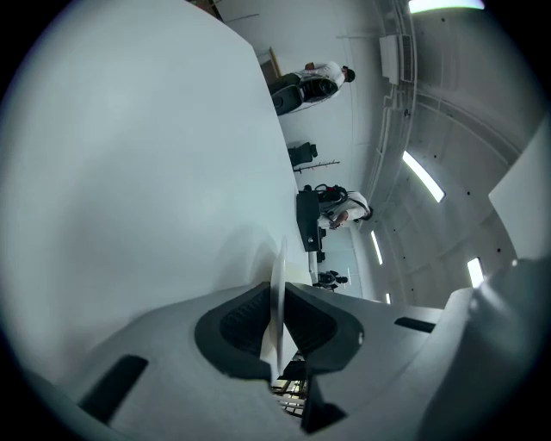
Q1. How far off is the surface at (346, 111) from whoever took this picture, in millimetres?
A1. About 2326 millimetres from the camera.

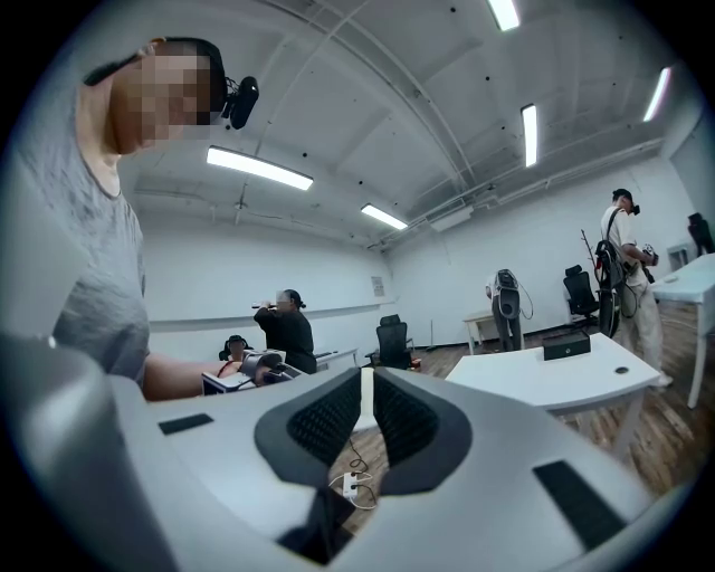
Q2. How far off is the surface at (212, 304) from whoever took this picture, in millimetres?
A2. About 1955 millimetres from the camera.

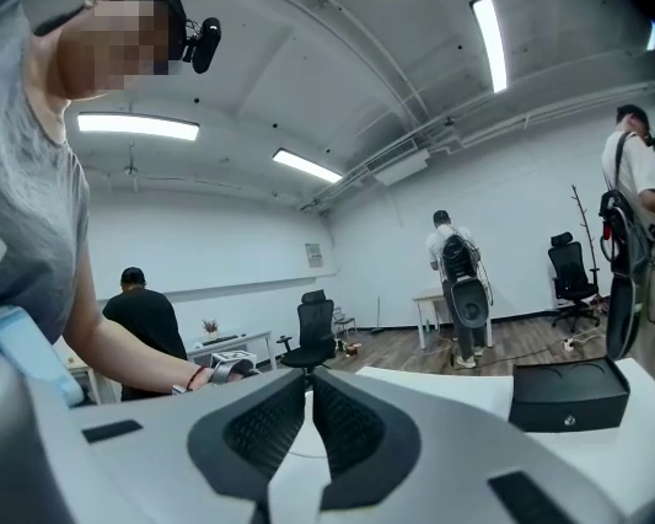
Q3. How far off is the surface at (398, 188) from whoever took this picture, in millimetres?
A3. About 3574 millimetres from the camera.

